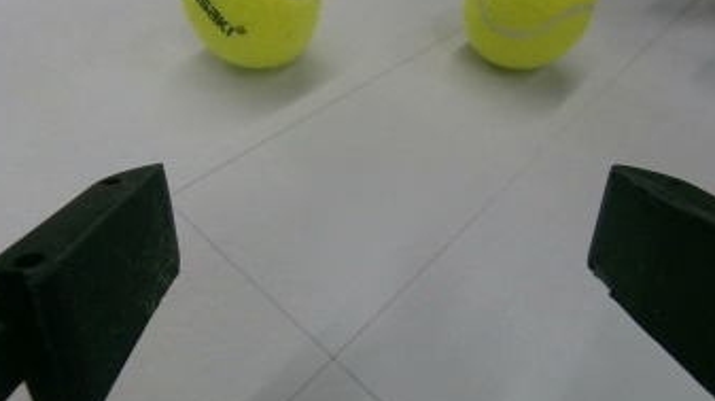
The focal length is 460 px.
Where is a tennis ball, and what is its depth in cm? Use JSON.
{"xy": [253, 7], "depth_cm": 19.5}
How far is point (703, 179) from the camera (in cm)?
21.1
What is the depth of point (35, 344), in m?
0.062
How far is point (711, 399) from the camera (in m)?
0.144
